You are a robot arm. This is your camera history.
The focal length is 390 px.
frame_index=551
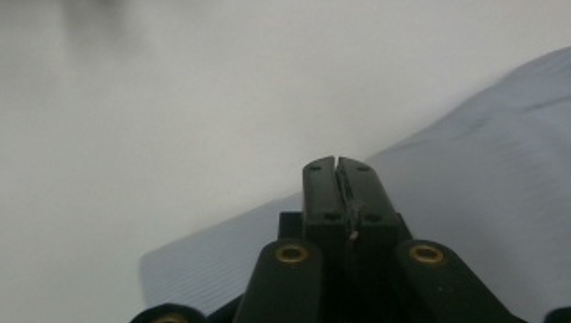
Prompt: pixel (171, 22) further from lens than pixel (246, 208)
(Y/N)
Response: Y

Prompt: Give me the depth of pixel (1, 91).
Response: Close to 255 mm.

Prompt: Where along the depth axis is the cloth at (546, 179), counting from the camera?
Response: That's 180 mm.

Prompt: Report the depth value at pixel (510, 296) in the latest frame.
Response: It's about 159 mm away.

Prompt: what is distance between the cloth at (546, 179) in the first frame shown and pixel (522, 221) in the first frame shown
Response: Somewhere around 25 mm.

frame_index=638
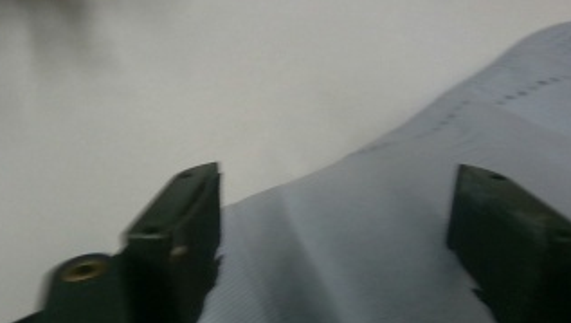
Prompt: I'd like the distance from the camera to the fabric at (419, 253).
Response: The fabric at (419, 253) sits about 144 mm away.

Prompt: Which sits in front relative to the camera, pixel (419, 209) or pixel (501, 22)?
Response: That's pixel (419, 209).

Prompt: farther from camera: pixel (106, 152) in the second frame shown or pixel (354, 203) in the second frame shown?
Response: Pixel (106, 152) in the second frame shown lies farther out.

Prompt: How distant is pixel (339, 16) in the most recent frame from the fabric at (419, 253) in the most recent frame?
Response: roughly 173 mm

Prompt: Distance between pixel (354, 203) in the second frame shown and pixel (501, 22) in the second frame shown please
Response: I'd say 165 mm.

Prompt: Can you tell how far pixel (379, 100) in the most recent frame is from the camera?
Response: Close to 216 mm.

